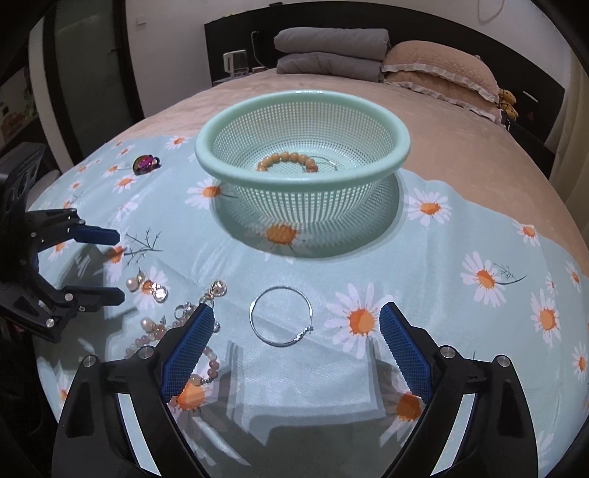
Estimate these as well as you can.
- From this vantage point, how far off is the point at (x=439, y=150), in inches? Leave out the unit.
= 12.8
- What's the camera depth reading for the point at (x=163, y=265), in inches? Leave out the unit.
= 7.3
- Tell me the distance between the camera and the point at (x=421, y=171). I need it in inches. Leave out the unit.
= 10.6
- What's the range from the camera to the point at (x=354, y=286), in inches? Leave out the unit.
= 6.5
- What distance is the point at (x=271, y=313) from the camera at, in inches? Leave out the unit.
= 6.2
